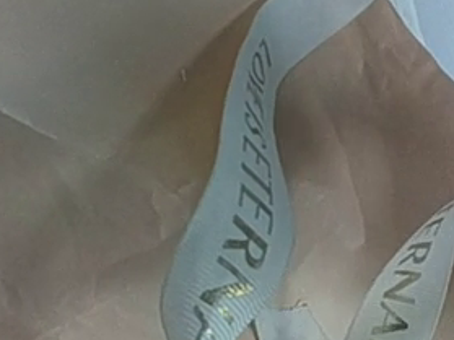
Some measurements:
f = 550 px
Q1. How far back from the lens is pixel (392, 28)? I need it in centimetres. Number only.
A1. 20.0

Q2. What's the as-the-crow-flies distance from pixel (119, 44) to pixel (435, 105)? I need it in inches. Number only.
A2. 4.8

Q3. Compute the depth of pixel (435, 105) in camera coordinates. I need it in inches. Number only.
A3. 7.7

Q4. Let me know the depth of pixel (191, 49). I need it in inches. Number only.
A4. 5.9

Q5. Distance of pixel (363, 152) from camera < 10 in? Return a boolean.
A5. True

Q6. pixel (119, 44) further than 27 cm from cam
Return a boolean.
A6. False

